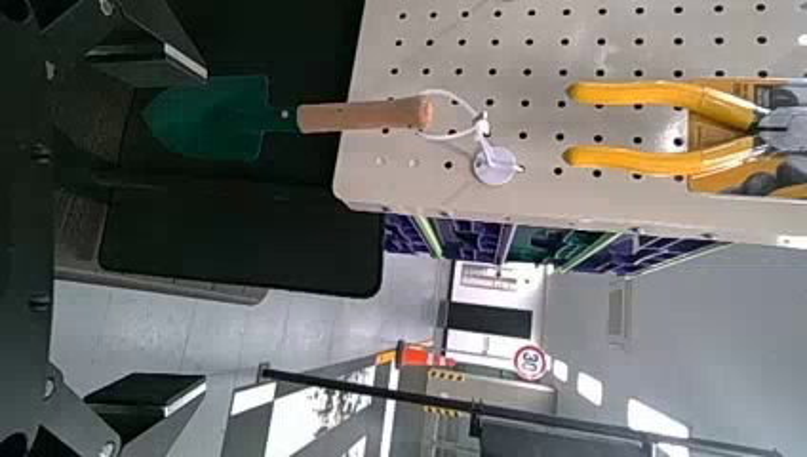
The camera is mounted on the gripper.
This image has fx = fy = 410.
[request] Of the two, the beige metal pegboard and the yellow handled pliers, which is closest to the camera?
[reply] yellow handled pliers
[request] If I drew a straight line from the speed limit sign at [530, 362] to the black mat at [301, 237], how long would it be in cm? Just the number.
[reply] 477.4
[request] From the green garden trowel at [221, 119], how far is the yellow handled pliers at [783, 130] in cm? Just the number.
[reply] 33.9
